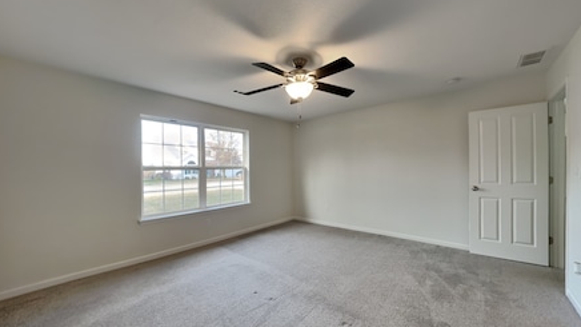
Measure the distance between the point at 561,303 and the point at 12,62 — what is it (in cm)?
558

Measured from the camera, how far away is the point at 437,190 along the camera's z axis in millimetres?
3952

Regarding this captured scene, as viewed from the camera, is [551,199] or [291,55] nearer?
[291,55]

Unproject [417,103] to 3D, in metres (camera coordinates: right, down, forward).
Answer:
(2.04, -0.94, 4.13)

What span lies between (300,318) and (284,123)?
414 centimetres

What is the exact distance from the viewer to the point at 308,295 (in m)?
2.45

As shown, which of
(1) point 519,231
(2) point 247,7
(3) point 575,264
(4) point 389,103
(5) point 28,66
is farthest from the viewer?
(4) point 389,103

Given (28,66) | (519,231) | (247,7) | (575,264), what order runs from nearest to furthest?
(247,7), (575,264), (28,66), (519,231)

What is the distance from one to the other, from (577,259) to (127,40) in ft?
13.9

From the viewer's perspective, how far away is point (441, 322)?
1996mm

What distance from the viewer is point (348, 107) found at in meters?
4.65

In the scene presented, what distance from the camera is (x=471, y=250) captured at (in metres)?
3.52

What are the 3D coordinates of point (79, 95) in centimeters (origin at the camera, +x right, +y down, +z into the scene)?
(-238, -76, 296)

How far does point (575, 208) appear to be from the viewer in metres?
2.17

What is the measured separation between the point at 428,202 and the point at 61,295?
473 cm

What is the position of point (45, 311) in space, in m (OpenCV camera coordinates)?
(-2.13, 1.30, 2.22)

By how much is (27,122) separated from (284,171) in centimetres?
396

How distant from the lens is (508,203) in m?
3.28

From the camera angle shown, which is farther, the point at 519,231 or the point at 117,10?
the point at 519,231

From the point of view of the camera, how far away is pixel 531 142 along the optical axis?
3.13 m

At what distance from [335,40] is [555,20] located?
5.48 feet

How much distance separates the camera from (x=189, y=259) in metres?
3.46

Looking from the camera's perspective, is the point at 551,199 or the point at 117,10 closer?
the point at 117,10
